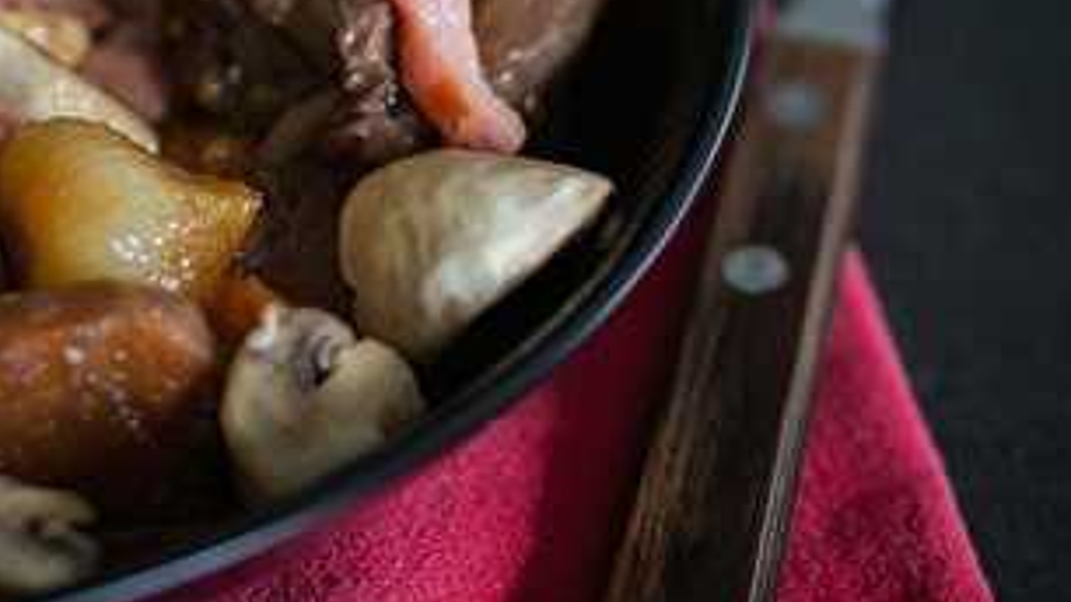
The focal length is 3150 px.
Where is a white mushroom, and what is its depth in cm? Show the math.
Position in the image: (453, 239)
Edge pixels: (351, 288), (600, 176)
Apparent size = sqrt((600 - 351)**2 + (288 - 176)**2) = 273 px
Physical size ~ 3.0 cm
Depth = focal length * physical size / apparent size = 3150 * 3.0 / 273 = 34.6 cm
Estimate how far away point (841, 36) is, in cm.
41.1
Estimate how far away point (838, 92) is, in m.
0.40
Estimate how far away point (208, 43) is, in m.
0.39
